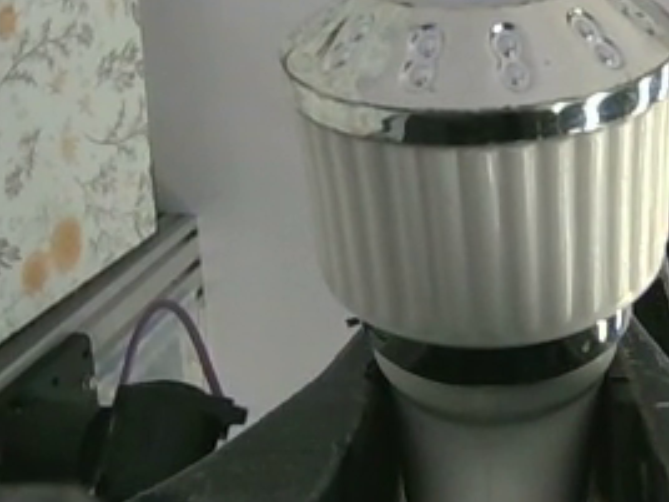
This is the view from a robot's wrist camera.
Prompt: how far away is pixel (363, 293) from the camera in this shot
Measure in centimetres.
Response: 9.2

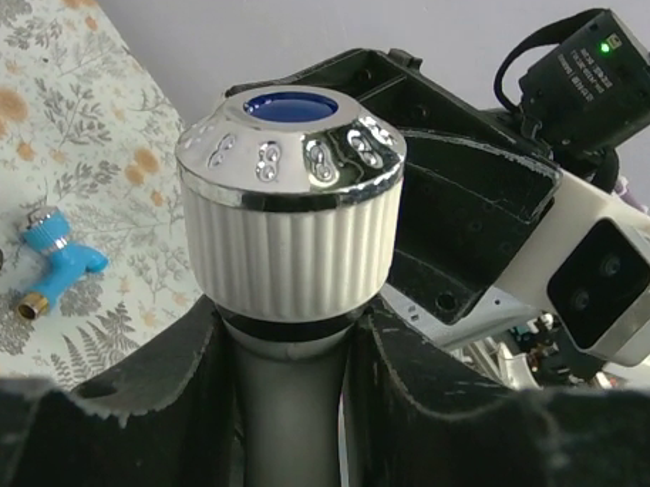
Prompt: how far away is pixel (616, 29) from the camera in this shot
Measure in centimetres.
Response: 25.5

